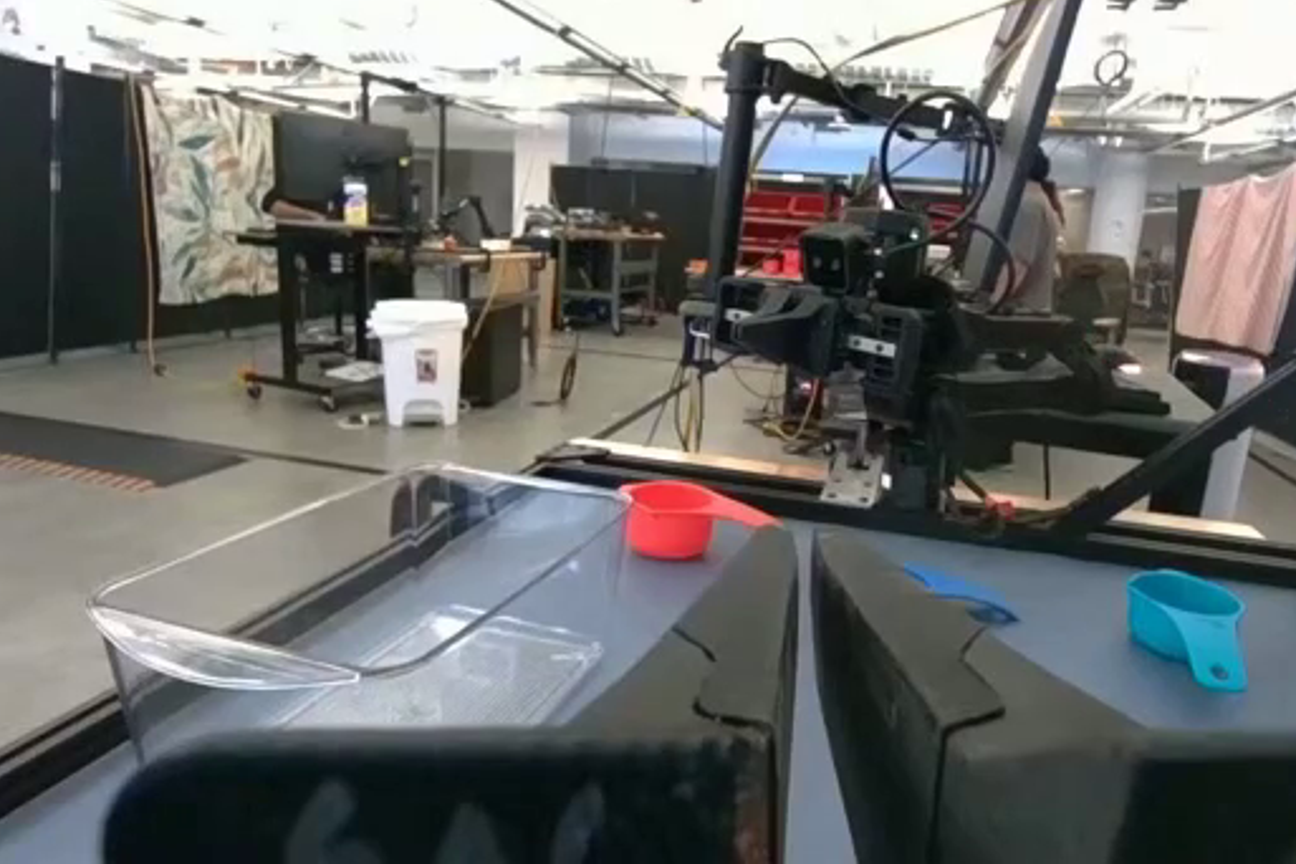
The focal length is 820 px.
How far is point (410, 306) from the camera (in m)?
4.367
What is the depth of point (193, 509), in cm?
309.5
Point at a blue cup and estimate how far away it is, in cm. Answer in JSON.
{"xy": [1186, 612], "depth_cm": 55.8}
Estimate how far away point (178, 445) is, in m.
3.772
